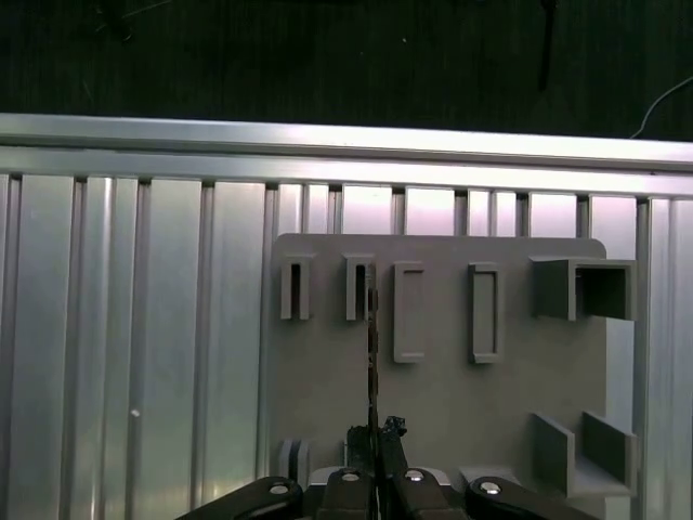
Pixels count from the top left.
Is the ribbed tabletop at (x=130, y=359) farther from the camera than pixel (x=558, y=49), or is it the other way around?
pixel (x=558, y=49)
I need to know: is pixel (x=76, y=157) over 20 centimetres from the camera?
yep
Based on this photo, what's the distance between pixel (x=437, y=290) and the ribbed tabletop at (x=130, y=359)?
19.3 centimetres
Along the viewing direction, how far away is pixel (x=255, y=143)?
26.6 centimetres
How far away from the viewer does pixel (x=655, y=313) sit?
27.3 centimetres
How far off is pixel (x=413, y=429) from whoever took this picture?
26.1 centimetres
